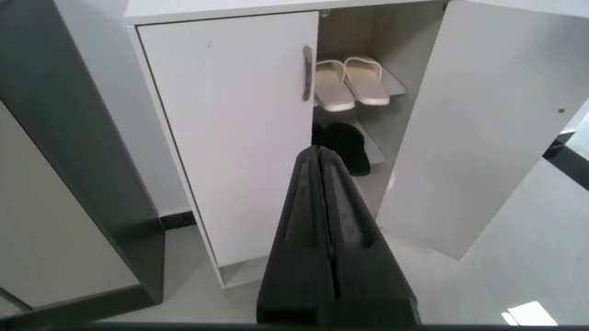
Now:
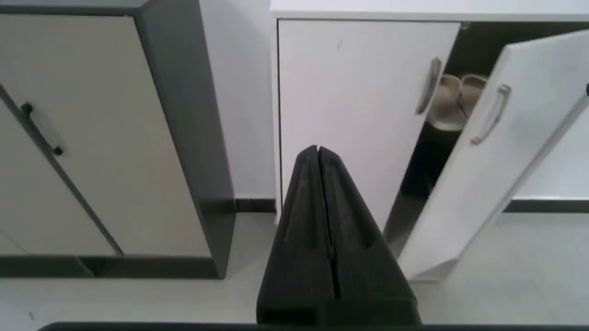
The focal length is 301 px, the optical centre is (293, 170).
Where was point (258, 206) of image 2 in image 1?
[188, 219]
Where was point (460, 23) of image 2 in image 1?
[319, 11]
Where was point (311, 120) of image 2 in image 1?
[203, 123]
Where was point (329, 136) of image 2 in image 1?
[227, 134]
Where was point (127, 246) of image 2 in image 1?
[33, 299]
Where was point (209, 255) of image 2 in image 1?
[137, 282]
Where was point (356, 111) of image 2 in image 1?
[246, 107]
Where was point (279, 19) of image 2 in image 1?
[137, 26]
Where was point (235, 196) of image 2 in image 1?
[159, 214]
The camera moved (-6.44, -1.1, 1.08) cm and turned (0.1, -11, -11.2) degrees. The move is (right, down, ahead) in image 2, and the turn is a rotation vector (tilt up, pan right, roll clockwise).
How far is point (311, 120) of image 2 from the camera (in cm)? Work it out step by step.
Same point in image 1: (203, 123)
Lens distortion: small
Without the rotation = (203, 123) rotated by (-0.1, 11, 11.2) degrees = (273, 115)
Disparity in x = 273 − 311 = -38 px
Pixels from centre = 273 − 293 = -20 px
Depth = (focal length × move right − pixels from centre × move ahead) ÷ disparity = (301 × (-6.44) − (-20) × 1.08) ÷ (-38) = (-1938.44 − (-21.6)) ÷ (-38) = -1916.84 ÷ (-38) = 50.4 cm
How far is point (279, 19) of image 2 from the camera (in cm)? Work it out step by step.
Same point in image 1: (137, 26)
Lens distortion: small
Without the rotation = (137, 26) rotated by (-0.1, 11, 11.2) degrees = (232, 16)
Disparity in x = 232 − 279 = -47 px
Pixels from centre = 232 − 293 = -61 px
Depth = (focal length × move right − pixels from centre × move ahead) ÷ disparity = (301 × (-6.44) − (-61) × 1.08) ÷ (-47) = (-1938.44 − (-65.88)) ÷ (-47) = -1872.56 ÷ (-47) = 39.8 cm
